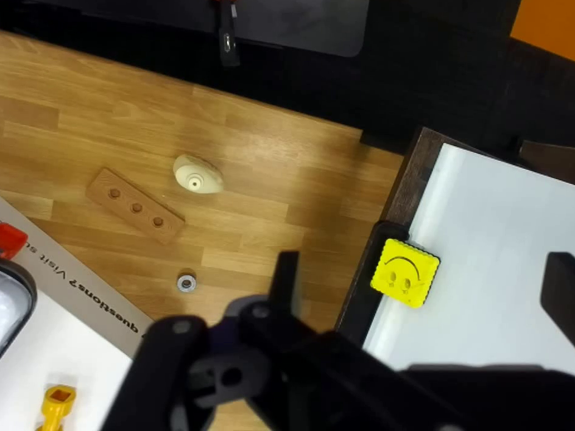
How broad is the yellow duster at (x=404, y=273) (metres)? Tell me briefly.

The estimated width of the yellow duster at (x=404, y=273) is 0.053m.

